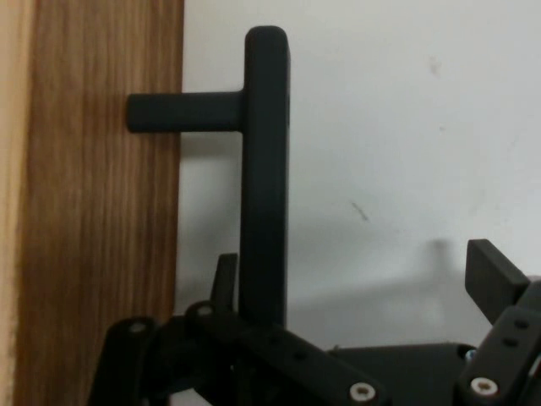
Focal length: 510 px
Guess how far the spot at (x=330, y=161) is from the lens.
1. 8.4 inches
2. 13.6 inches
1
The spot at (x=180, y=236) is how far from the spot at (x=330, y=161)?
1. 8.6 inches
2. 2.8 inches
3. 15.0 inches
4. 4.9 inches
2
Say whether the spot at (x=175, y=117) is located less than 13 inches from the camera that shot this.
1. No
2. Yes
2
What's the z-distance of the spot at (x=182, y=37) from the camera?
1. 13.2 inches
2. 19.2 inches
3. 9.1 inches
4. 28.0 inches
3
From the camera's viewpoint, is the spot at (x=487, y=375) closer in than the spot at (x=421, y=122)?
1. Yes
2. No
1
Quick one: depth of the spot at (x=226, y=135)?
1. 4.2 inches
2. 17.9 inches
3. 8.7 inches
3
